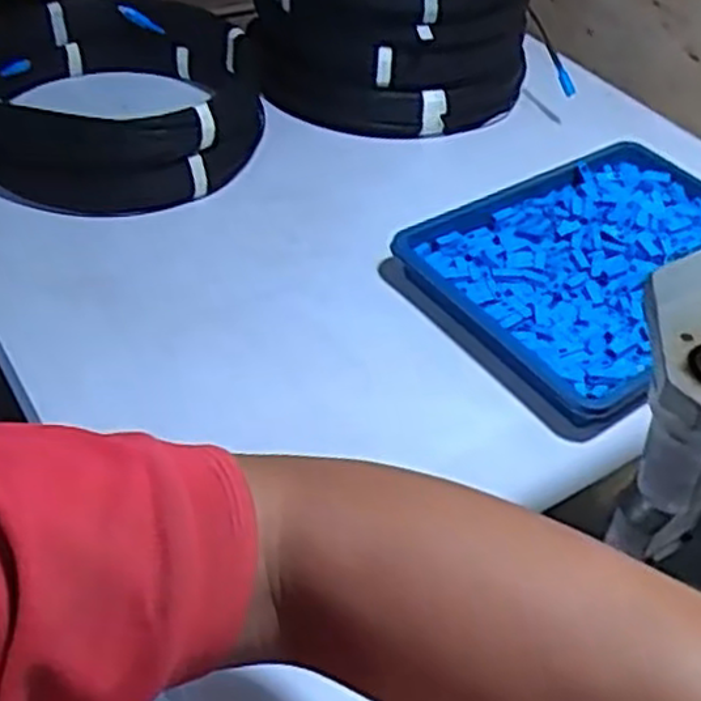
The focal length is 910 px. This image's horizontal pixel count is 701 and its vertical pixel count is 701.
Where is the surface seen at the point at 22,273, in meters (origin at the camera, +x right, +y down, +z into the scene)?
(-0.265, -0.062, 0.732)

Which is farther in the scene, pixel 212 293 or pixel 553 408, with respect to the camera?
pixel 212 293

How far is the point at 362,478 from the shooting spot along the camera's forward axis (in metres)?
0.365

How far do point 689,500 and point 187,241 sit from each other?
485mm

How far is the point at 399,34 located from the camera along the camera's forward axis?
847 millimetres

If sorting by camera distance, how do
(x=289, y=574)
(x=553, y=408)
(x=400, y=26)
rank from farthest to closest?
(x=400, y=26) > (x=553, y=408) > (x=289, y=574)

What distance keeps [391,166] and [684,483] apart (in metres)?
0.550

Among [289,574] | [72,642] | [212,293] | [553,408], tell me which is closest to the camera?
[72,642]

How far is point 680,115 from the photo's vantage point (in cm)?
108.7

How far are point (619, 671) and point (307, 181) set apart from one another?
2.148 feet

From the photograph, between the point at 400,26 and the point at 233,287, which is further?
the point at 400,26

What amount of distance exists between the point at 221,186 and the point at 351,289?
16.3 cm

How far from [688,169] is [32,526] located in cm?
78.1

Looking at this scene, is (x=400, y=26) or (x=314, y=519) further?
(x=400, y=26)

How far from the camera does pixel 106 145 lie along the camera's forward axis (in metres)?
0.738

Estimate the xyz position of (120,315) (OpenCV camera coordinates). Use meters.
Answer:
(-0.185, -0.028, 0.729)

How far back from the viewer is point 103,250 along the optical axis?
0.765 metres

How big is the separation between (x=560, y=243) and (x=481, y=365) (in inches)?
6.36

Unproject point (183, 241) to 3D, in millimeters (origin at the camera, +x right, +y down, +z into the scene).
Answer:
(-145, -95, 784)

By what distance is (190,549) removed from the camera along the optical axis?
0.316 m

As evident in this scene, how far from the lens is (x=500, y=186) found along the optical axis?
0.812 meters

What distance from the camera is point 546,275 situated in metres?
0.778

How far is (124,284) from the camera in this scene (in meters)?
0.741
